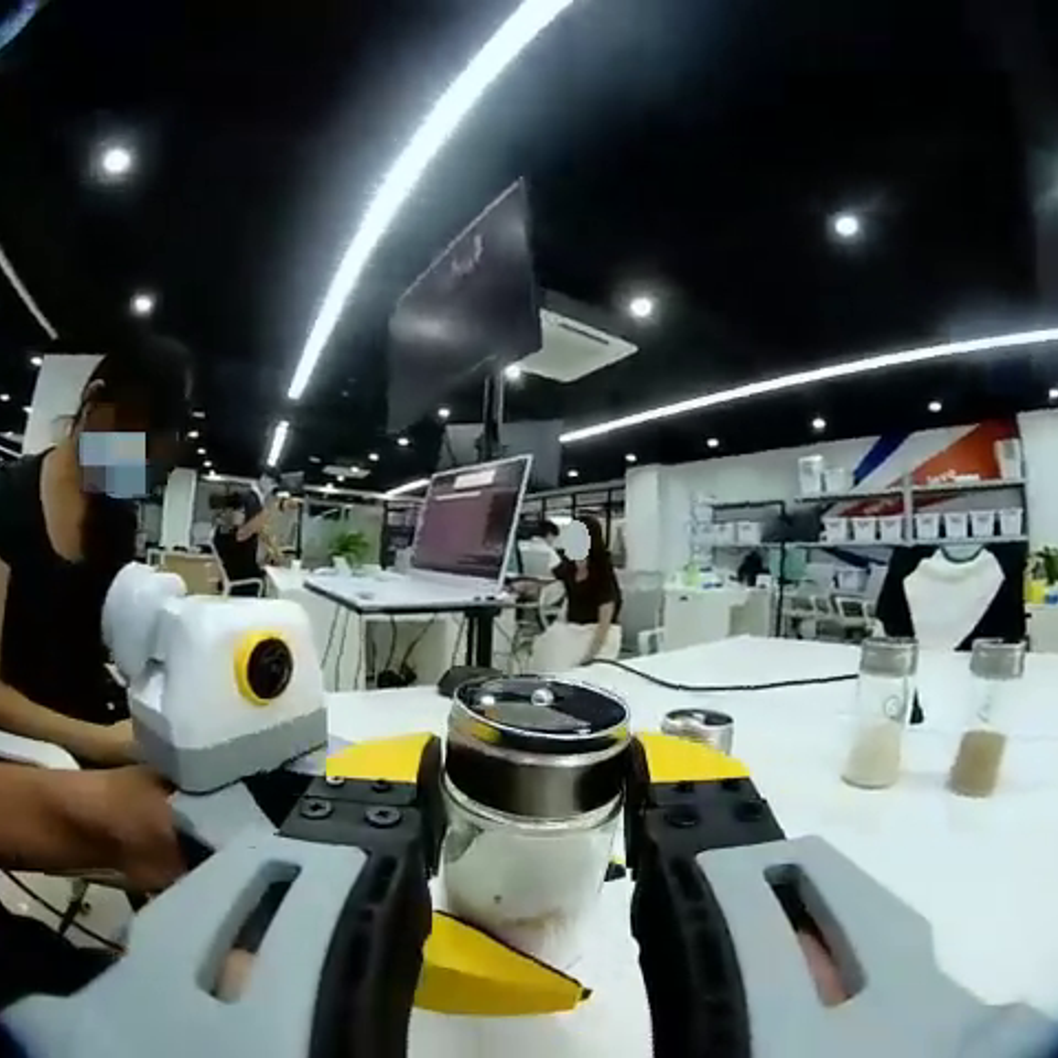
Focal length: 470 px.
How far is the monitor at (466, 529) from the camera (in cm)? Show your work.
Physical size ≈ 21.7 cm
Edges: (459, 575), (477, 466)
Apparent size = sqrt((477 - 459)^2 + (575 - 466)^2) = 110 px
Distance = focal length * physical size / apparent size = 470 * 21.7 / 110 = 92.7 cm
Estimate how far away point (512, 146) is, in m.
1.706
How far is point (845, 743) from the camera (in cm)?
36.1
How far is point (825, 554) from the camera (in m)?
4.452
